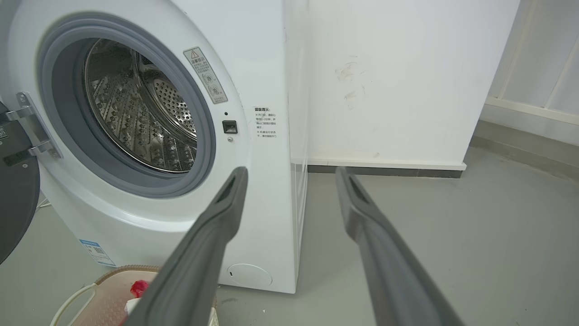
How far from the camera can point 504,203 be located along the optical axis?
829 mm

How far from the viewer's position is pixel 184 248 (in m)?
0.070

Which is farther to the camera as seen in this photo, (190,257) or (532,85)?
(532,85)

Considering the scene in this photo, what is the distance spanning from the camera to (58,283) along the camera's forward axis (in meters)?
0.637

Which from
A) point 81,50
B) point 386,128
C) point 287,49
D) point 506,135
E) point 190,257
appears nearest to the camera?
point 190,257

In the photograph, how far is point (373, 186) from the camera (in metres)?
0.971

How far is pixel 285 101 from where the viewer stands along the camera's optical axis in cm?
31.3

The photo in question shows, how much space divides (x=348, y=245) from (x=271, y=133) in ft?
1.800

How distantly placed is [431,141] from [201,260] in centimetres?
104.7

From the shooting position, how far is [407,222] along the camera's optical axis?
0.789m

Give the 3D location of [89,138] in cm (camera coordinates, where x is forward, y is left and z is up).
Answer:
(47.8, 43.4, 4.8)

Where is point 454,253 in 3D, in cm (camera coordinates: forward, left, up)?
(67.2, -51.6, -28.9)

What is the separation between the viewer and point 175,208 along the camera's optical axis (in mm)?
492

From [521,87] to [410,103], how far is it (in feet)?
2.750

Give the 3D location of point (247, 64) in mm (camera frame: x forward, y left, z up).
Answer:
(293, 52, 125)

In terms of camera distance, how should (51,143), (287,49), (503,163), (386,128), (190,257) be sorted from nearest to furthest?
(190,257), (287,49), (51,143), (386,128), (503,163)

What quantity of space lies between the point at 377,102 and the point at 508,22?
452mm

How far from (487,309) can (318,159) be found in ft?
2.426

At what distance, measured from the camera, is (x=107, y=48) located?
0.516m

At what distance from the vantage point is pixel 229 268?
55.0cm

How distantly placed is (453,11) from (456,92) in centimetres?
26.8

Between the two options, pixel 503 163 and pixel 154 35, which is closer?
pixel 154 35

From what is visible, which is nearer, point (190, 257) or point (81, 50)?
point (190, 257)
